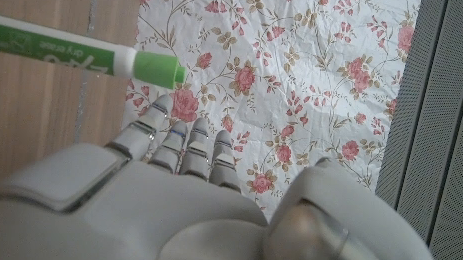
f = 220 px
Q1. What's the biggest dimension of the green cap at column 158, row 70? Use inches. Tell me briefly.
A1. Estimated 1.1 inches.

